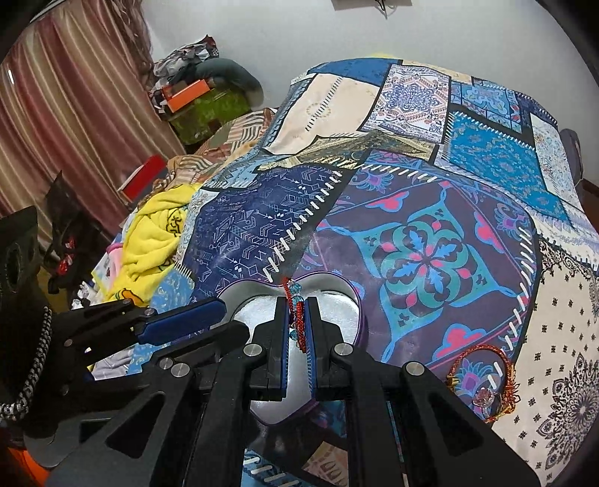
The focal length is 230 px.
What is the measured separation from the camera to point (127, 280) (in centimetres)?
40.0

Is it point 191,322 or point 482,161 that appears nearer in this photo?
point 191,322

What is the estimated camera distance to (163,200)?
0.444 meters

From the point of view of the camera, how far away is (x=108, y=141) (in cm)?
115.9

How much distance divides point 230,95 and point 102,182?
1.114 m

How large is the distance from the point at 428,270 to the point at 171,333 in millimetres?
173

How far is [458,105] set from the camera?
0.335m

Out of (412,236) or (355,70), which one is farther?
(355,70)

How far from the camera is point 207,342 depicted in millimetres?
103

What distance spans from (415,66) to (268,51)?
1.134m

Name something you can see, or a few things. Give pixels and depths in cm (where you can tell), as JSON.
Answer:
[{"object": "pink stone ring", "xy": [481, 397]}, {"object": "red cord bracelet", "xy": [298, 322]}, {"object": "heart-shaped tin", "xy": [348, 300], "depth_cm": 13.5}, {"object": "orange box", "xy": [187, 92], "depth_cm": 109.1}]

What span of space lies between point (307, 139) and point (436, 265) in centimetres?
36.9

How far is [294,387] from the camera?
0.109m

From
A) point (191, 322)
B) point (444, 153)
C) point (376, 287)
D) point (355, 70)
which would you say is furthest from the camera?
point (355, 70)

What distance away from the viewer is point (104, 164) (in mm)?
1192

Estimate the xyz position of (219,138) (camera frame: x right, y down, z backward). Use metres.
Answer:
(-0.341, -0.518, -0.974)

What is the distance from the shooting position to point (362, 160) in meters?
0.240

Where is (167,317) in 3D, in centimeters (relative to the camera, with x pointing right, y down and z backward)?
(-7.1, 4.0, -11.5)
